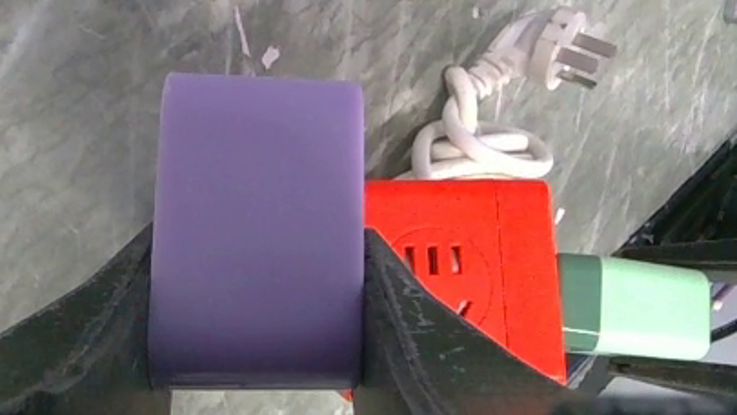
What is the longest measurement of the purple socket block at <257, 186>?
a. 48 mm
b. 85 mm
a

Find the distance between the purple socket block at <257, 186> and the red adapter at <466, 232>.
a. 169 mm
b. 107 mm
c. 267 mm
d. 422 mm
b

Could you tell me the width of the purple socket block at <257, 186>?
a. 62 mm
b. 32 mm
b

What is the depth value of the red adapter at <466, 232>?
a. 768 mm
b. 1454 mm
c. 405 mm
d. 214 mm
d

